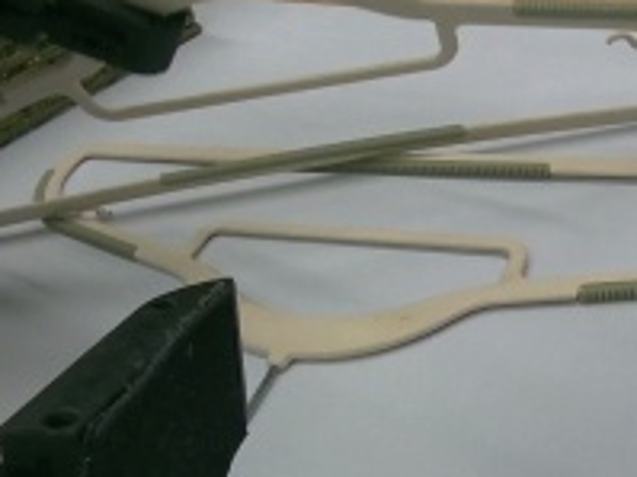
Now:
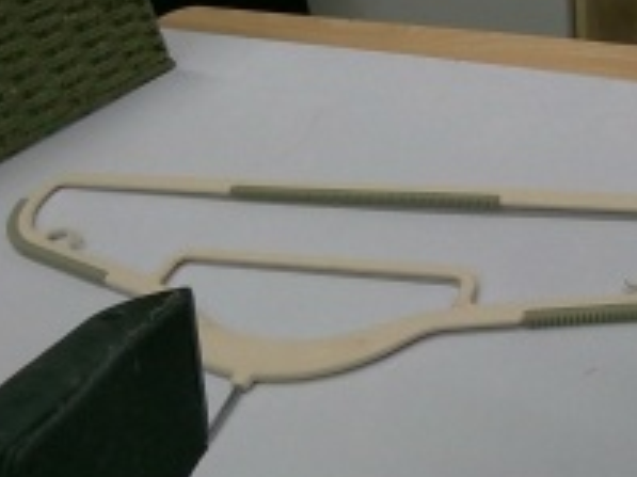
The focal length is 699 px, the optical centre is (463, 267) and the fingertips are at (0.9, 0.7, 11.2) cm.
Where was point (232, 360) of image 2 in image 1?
[269, 339]
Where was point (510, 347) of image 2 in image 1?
[564, 323]
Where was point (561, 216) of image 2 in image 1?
[616, 182]
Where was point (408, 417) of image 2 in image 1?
[456, 400]
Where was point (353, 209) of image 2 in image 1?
[392, 178]
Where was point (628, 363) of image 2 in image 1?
out of view
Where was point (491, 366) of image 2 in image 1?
[545, 345]
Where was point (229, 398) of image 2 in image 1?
[265, 378]
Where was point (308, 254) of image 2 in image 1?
[346, 226]
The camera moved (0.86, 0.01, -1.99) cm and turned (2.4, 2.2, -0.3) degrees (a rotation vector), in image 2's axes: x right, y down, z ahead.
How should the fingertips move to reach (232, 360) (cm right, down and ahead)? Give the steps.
In image 1: (269, 339)
Lens distortion: small
Corrected for the turn = (269, 339) rotated by (-2.4, -2.2, 0.3) degrees = (238, 369)
Shift in y = 369 - 360 = 9 px, too small to triangulate
Depth ~ 27.4 cm
Right of the camera = (x - centre x) * depth / focal length = (232 - 463) * 27.4 / 699 = -9.1 cm
Down from the camera = (y - centre y) * depth / focal length = (360 - 267) * 27.4 / 699 = 3.6 cm
Offset = (right, down, depth) - fingertips = (-9.1, 3.6, 27.4) - (0.9, 0.7, 11.2) = (-10.0, 2.9, 16.2) cm
If I closed now, would that point be between the fingertips? no
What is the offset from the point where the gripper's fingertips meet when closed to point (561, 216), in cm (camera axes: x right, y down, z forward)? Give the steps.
In image 1: (616, 182)
Lens distortion: small
Corrected for the turn = (616, 182) rotated by (-2.4, -2.2, 0.3) degrees = (588, 213)
Shift in x = 588 - 561 = 27 px
Pixels from centre = 588 - 463 = 125 px
Depth = (focal length * move right - pixels from centre * move ahead) / shift = (699 * 0.86 - 125 * (-1.99)) / 27 = (601.14 - (-248.75)) / 27 = 849.89 / 27 = 31.5 cm
Right of the camera = (x - centre x) * depth / focal length = (561 - 463) * 31.5 / 699 = 4.4 cm
Down from the camera = (y - centre y) * depth / focal length = (216 - 267) * 31.5 / 699 = -2.3 cm
Offset = (right, down, depth) - fingertips = (4.4, -2.3, 31.5) - (0.9, 0.7, 11.2) = (3.5, -3.0, 20.3) cm
If I closed now, would that point be between the fingertips? no
